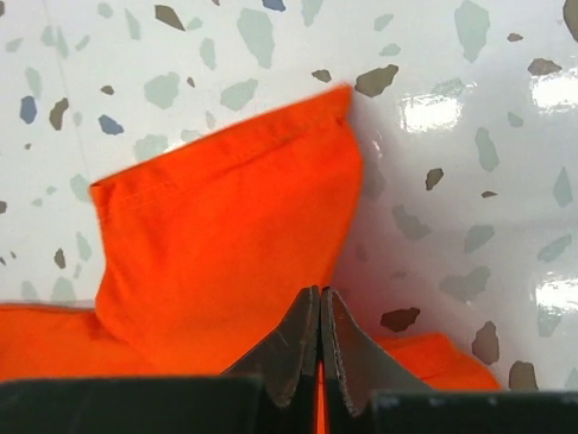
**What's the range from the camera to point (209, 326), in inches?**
~10in

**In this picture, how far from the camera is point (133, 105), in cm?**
~25cm

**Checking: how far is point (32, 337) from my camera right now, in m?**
~0.31m

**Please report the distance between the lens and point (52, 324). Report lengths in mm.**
~300mm

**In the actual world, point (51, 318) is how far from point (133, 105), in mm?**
~148mm

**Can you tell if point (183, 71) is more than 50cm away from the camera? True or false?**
False

